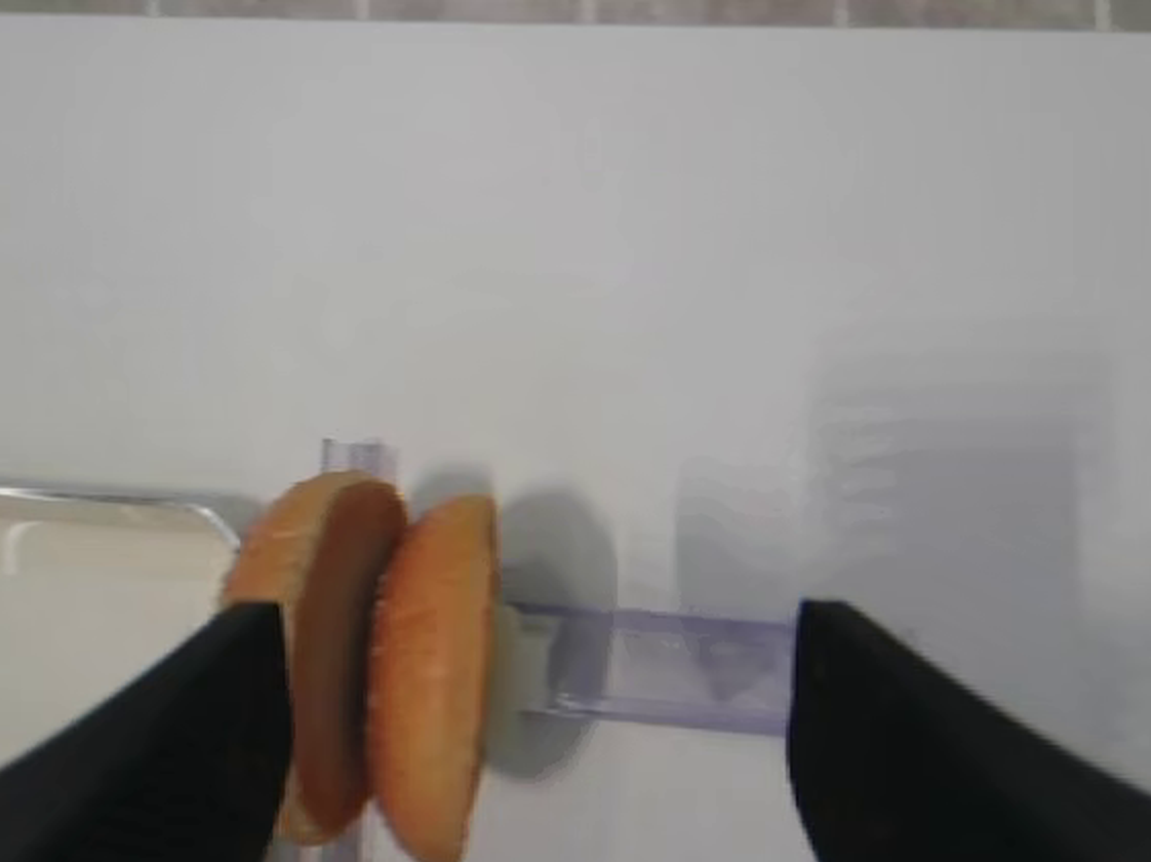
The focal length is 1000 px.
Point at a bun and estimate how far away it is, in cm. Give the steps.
Location: (433, 627)
Edge pixels: (414, 859), (442, 505)
Span in the image = sqrt((442 - 414)**2 + (859 - 505)**2) = 355 px
Actual span ~ 8.4 cm
Distance = focal length * actual span / span in the image = 1000 * 8.4 / 355 = 23.7 cm
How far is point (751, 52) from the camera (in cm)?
32.1
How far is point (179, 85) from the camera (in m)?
0.347
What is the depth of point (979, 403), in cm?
30.3
